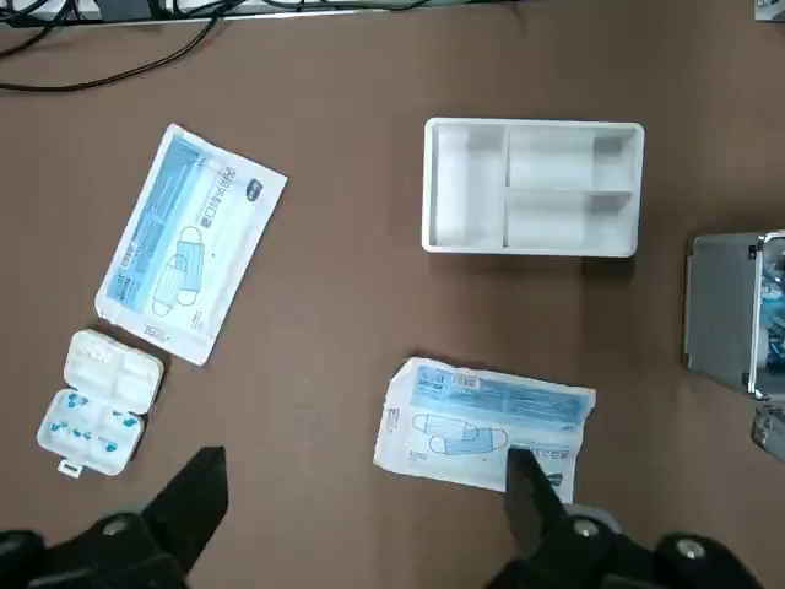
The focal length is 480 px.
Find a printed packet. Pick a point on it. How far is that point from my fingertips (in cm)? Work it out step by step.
Where the fingertips would meet: at (369, 455), depth ≈ 15.6 cm
Printed packet: at (490, 422), depth ≈ 56.0 cm
Forward = object depth - fingertip depth = 56.0 - 15.6 = 40.4 cm
Right of the fingertips ≈ 12.1 cm
Down from the fingertips ≈ 9.2 cm
Total distance = √(forward² + right² + down²) = √(40.4² + 12.1² + 9.2²) = 43.2 cm
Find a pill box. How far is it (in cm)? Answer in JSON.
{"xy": [106, 400], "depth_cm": 56.9}
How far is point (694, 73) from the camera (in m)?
0.532
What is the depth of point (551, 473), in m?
0.572
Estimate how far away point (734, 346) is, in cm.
46.6
